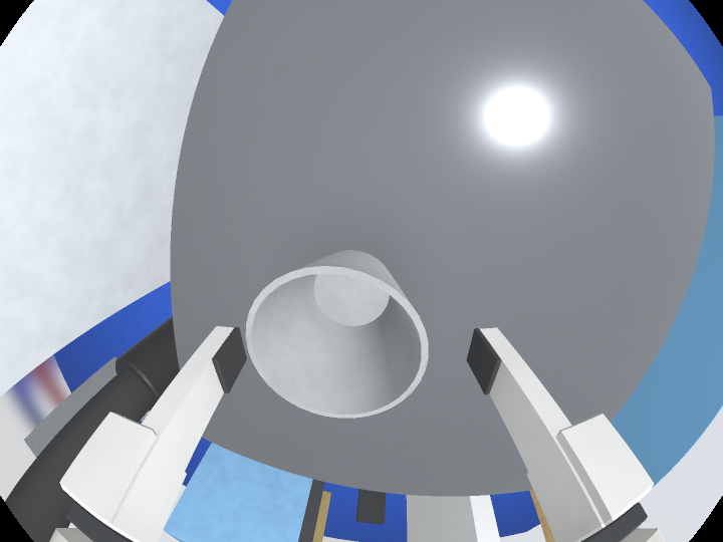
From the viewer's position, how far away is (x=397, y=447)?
235 millimetres

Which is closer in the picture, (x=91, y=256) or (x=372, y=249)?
(x=372, y=249)

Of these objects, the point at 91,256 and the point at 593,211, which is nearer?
the point at 593,211

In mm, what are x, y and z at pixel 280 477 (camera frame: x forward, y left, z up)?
(965, 391, -997)

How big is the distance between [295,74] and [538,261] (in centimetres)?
21.4

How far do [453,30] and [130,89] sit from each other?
0.553 meters

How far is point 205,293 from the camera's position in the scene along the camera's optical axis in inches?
7.61

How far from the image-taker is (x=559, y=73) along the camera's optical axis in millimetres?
117

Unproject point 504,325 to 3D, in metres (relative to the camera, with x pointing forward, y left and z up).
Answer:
(0.182, -0.111, -0.042)

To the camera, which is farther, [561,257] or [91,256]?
[91,256]

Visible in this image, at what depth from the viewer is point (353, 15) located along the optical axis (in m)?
0.120

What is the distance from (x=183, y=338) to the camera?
0.213 m

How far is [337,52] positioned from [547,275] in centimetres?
21.7

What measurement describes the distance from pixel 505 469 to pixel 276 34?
518mm

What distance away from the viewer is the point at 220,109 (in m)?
0.147

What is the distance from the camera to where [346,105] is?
14.4cm

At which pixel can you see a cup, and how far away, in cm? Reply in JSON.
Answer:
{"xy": [337, 337], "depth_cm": 17.3}

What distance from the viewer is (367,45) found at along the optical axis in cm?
12.8
